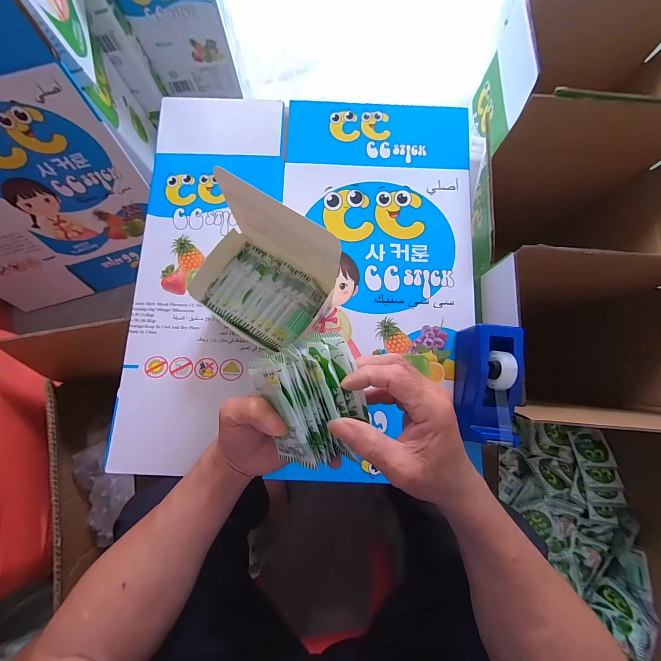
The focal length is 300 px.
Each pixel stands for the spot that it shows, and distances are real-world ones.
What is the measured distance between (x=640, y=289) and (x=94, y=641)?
0.899 m

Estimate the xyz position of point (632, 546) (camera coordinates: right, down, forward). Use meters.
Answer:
(0.550, 0.393, 0.549)

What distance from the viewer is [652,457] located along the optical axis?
0.511 meters

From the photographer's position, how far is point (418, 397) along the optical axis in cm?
23.1

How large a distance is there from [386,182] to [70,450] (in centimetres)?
76.5

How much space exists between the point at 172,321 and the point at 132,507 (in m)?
0.246

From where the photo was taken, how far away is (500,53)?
0.598 meters

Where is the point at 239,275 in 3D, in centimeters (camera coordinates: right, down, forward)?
(-12.4, -7.5, 41.0)

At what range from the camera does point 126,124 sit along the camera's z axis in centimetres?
73.7

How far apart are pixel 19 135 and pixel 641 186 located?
117.7 cm

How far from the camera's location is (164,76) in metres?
0.892

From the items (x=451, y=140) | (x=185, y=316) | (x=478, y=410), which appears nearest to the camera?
(x=478, y=410)

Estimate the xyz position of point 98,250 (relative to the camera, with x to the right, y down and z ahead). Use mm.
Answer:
(-612, -212, 793)

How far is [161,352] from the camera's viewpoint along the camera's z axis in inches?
17.23

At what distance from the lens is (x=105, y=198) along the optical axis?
68.9 centimetres

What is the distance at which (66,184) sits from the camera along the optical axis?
644mm

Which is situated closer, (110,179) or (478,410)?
(478,410)

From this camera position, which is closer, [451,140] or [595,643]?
[595,643]

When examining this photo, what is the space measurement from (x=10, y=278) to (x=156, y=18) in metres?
0.763

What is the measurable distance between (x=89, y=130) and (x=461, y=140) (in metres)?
0.684

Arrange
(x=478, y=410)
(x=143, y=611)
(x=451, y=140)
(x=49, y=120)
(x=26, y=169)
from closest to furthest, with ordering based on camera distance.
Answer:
(x=143, y=611) → (x=478, y=410) → (x=451, y=140) → (x=49, y=120) → (x=26, y=169)

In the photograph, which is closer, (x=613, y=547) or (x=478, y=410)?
(x=478, y=410)

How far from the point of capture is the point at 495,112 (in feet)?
1.975
